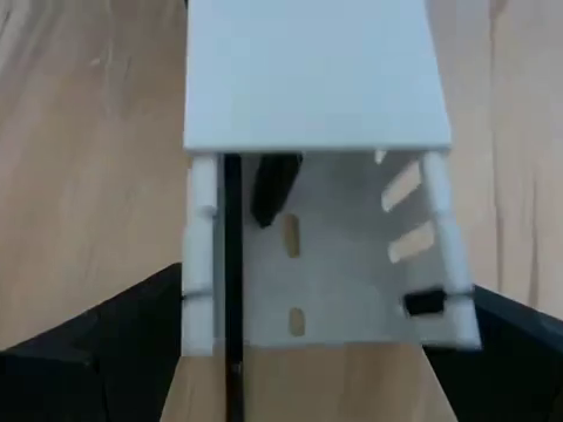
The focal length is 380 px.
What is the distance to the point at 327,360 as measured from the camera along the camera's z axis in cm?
11.1

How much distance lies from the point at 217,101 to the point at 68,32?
3.57 inches

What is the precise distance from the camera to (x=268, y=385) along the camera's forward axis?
0.350 feet

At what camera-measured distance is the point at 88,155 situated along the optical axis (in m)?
0.116

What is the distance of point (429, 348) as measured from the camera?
87mm

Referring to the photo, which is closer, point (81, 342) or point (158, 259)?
point (81, 342)

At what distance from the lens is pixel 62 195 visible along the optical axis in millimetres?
112

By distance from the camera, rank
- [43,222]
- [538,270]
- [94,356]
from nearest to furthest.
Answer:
[94,356] < [43,222] < [538,270]

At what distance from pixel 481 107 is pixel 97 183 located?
13.8 cm

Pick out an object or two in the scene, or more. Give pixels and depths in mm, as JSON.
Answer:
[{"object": "ziptie", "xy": [230, 253], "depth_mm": 102}]

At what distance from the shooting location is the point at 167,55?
5.18 inches

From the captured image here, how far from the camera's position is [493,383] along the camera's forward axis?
67 millimetres

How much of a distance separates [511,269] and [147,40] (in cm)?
14.6

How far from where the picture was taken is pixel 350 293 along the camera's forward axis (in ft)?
0.335

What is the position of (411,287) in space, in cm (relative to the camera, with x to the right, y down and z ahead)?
(3.0, 1.8, 9.1)

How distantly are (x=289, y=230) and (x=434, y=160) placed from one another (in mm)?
41

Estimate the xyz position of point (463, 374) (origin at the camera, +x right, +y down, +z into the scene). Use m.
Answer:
(0.035, 0.031, 0.074)
